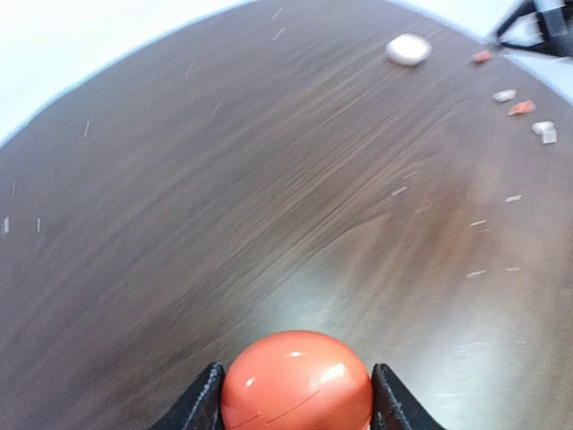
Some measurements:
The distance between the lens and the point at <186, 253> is 20.7 cm.
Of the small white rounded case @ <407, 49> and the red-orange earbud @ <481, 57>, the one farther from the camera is the red-orange earbud.
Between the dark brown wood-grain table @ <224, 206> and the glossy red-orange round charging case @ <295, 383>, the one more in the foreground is the glossy red-orange round charging case.
